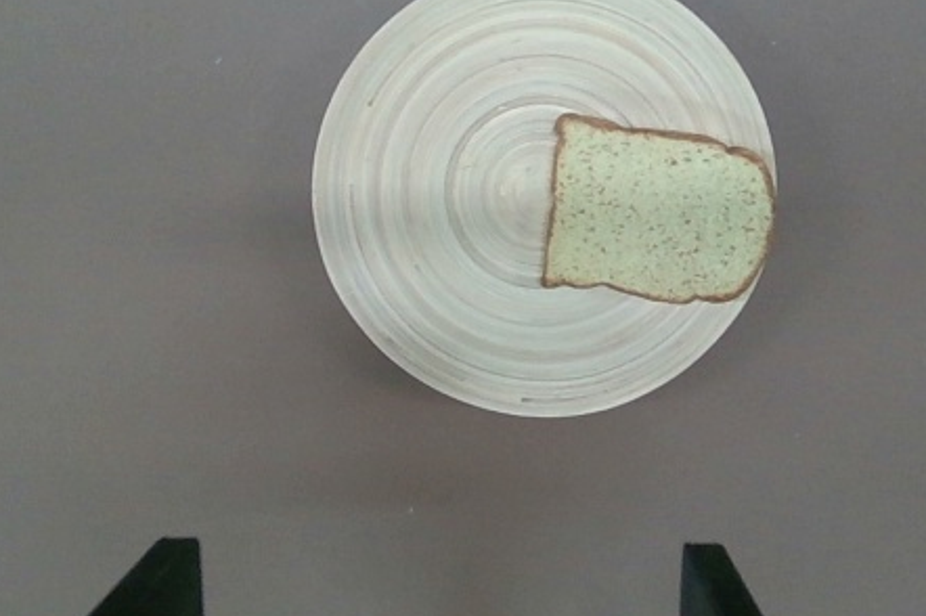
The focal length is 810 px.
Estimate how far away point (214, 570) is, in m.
0.65
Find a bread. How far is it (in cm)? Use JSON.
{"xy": [660, 212], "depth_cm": 51.8}
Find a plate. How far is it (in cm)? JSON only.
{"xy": [436, 139], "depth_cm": 53.9}
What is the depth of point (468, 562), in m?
0.64
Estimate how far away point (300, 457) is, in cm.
61.8
